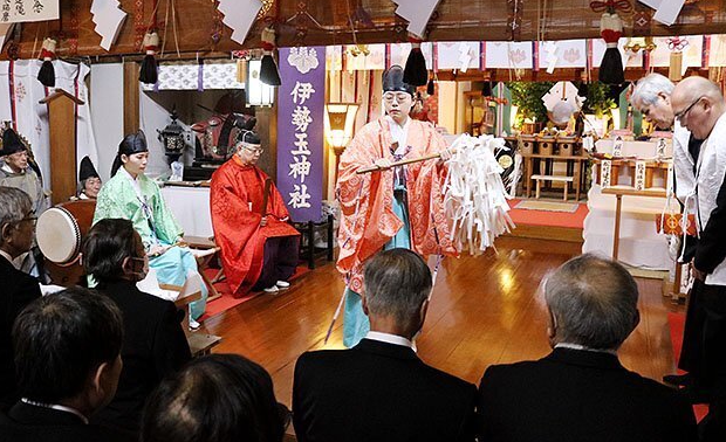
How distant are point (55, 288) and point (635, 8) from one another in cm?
281

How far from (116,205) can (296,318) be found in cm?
157

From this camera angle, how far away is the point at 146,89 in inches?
297

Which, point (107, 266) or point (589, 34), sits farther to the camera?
point (589, 34)

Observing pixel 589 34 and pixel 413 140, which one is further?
pixel 413 140

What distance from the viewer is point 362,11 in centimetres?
338

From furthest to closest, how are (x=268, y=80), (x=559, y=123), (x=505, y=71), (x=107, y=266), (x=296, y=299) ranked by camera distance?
1. (x=559, y=123)
2. (x=505, y=71)
3. (x=296, y=299)
4. (x=268, y=80)
5. (x=107, y=266)

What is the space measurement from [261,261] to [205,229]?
141 centimetres

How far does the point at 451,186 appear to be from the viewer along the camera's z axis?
4.09 m

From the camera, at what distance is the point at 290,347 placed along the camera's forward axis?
453 centimetres

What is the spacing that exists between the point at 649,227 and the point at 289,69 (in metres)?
3.95

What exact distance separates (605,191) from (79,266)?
479 cm

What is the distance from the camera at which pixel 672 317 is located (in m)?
5.41

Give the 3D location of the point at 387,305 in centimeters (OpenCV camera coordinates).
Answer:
(7, 23, 186)

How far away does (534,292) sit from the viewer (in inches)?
246

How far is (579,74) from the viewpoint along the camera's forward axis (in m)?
9.59

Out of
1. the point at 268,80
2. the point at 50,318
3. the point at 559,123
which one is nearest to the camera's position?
the point at 50,318

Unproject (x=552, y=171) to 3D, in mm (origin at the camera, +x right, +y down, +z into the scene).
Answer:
(4046, -1064, 14673)

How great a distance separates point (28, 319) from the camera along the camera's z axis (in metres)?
1.53

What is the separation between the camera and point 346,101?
28.9 feet

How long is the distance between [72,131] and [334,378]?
6131mm

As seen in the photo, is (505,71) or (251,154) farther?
(505,71)

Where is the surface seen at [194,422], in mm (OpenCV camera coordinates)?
(-252, 303, 1028)
